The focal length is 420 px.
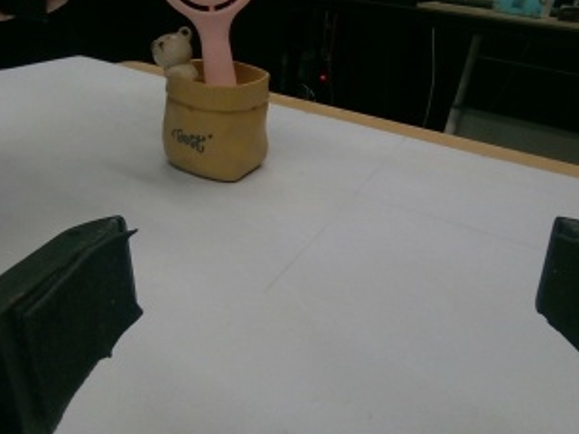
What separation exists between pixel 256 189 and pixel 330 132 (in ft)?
0.49

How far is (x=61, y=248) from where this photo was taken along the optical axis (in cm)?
7.4

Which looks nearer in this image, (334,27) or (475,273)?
(475,273)

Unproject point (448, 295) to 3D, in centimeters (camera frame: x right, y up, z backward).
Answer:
(9.0, -4.4, -23.1)

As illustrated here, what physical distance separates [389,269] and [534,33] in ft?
3.26

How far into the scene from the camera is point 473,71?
1.53 meters

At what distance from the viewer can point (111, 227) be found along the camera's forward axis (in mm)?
82

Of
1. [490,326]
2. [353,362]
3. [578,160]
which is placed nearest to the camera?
[353,362]

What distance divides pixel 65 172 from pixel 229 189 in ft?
0.42

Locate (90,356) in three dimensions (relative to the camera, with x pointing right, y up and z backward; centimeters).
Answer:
(-3.5, -2.5, -7.4)

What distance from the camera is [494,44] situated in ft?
4.83

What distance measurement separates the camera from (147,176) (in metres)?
0.33

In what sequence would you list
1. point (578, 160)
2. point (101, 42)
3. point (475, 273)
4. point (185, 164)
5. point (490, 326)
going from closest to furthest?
point (490, 326) < point (475, 273) < point (185, 164) < point (101, 42) < point (578, 160)

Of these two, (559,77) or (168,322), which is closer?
(168,322)

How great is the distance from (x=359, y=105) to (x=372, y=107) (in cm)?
7.0

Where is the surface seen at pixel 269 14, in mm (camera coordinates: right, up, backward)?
(-78, 804, -1641)

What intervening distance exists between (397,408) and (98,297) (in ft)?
0.46

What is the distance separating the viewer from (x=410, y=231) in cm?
28.4

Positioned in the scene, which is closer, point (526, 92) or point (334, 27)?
point (526, 92)

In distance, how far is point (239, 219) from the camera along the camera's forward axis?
28.4cm

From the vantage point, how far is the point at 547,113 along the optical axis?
1460 millimetres

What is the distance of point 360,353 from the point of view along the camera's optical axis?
0.638 ft

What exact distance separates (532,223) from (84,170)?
0.34m
